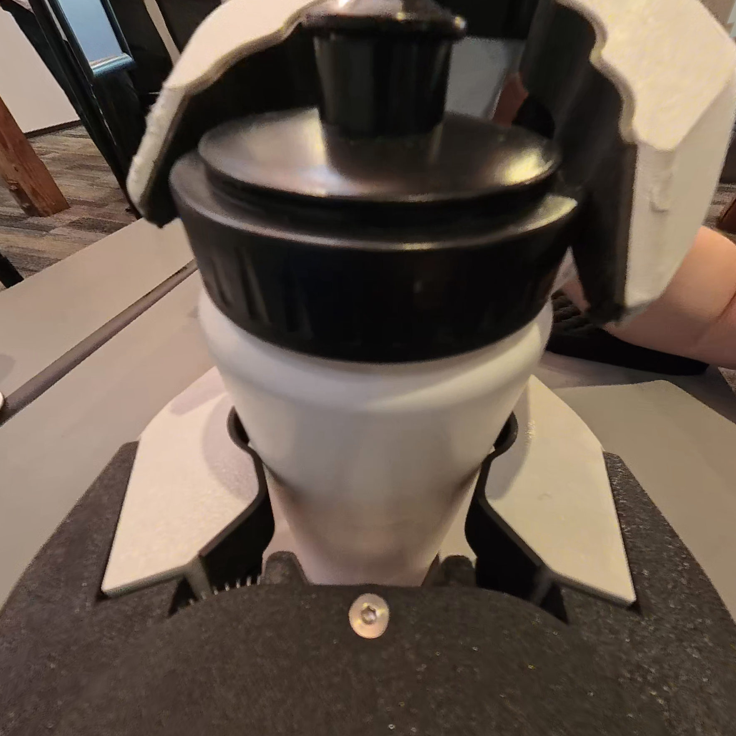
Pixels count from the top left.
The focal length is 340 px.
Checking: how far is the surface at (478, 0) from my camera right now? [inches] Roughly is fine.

4 inches

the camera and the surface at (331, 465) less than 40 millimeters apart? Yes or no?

No

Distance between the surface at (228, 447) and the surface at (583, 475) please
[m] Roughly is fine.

0.08 meters

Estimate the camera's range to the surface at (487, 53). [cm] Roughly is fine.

10 centimeters

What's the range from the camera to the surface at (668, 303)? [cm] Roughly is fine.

26 centimeters

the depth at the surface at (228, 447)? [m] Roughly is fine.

0.08 meters

